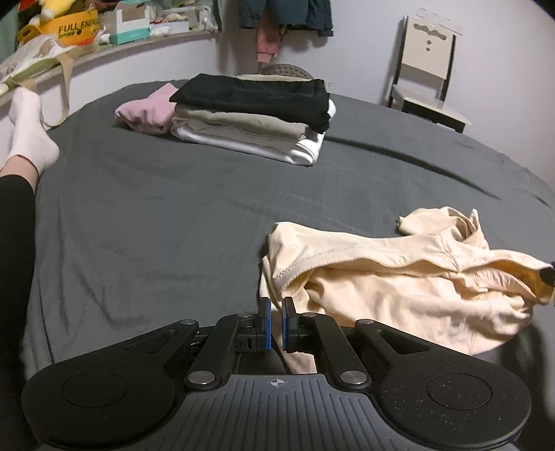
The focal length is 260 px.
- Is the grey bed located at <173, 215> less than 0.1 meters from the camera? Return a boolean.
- false
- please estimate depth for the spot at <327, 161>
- 0.325 meters
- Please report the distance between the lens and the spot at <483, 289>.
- 0.172 meters
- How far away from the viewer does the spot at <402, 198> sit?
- 0.287 meters
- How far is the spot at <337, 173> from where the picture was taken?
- 0.307 meters
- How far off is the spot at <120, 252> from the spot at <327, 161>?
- 0.266 meters
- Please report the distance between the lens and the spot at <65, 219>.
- 0.220 meters
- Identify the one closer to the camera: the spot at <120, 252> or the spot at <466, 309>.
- the spot at <466, 309>
